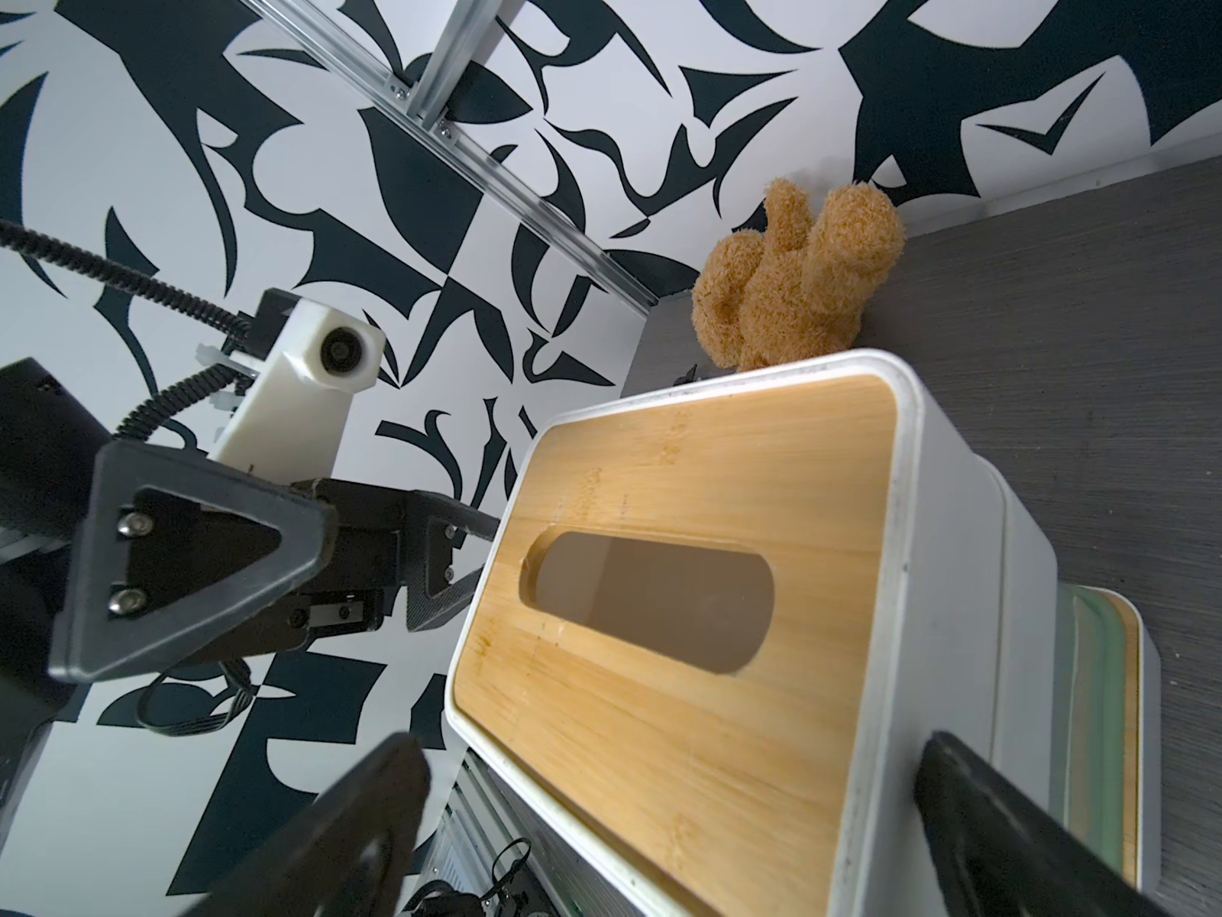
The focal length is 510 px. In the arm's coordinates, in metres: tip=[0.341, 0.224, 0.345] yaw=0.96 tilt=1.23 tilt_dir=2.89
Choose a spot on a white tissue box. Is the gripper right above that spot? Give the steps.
White tissue box: at (684, 476)
Where the gripper would land: (743, 766)
Offset right in the image: about -0.016 m
Offset up in the image: about 0.075 m
Image right, in the arm's axes = (cos(yaw), sin(yaw)) = (cos(0.96), sin(0.96)) = (0.574, 0.819)
Image up, in the arm's axes = (-sin(yaw), cos(yaw)) = (-0.819, 0.574)
Move = offset right * image right + offset up * image up = -0.016 * (0.574, 0.819) + 0.075 * (-0.819, 0.574) = (-0.071, 0.030) m
Target = tip + move = (0.341, 0.224) + (-0.071, 0.030) = (0.270, 0.254) m
Distance to move = sqrt((-0.071)^2 + 0.030^2) = 0.077 m
Lined up (within 0.02 m)? 0.077 >= 0.02, so no
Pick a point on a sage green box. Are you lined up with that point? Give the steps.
Sage green box: at (1082, 699)
Where the gripper would land: (743, 766)
Offset right in the image: about 0.034 m
Offset up in the image: about 0.036 m
Image right, in the arm's axes = (cos(yaw), sin(yaw)) = (cos(0.96), sin(0.96)) = (0.574, 0.819)
Image up, in the arm's axes = (-sin(yaw), cos(yaw)) = (-0.819, 0.574)
Move = offset right * image right + offset up * image up = 0.034 * (0.574, 0.819) + 0.036 * (-0.819, 0.574) = (-0.010, 0.049) m
Target = tip + move = (0.341, 0.224) + (-0.010, 0.049) = (0.331, 0.273) m
Distance to move = sqrt((-0.010)^2 + 0.049^2) = 0.050 m
Lined up (within 0.02 m)? 0.050 >= 0.02, so no
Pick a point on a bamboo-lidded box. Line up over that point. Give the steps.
Bamboo-lidded box: at (1133, 714)
Where the gripper would land: (743, 766)
Offset right in the image: about 0.044 m
Offset up in the image: about 0.035 m
Image right, in the arm's axes = (cos(yaw), sin(yaw)) = (cos(0.96), sin(0.96)) = (0.574, 0.819)
Image up, in the arm's axes = (-sin(yaw), cos(yaw)) = (-0.819, 0.574)
Move = offset right * image right + offset up * image up = 0.044 * (0.574, 0.819) + 0.035 * (-0.819, 0.574) = (-0.003, 0.056) m
Target = tip + move = (0.341, 0.224) + (-0.003, 0.056) = (0.338, 0.280) m
Distance to move = sqrt((-0.003)^2 + 0.056^2) = 0.056 m
Lined up before moving (within 0.02 m)? 0.056 >= 0.02, so no
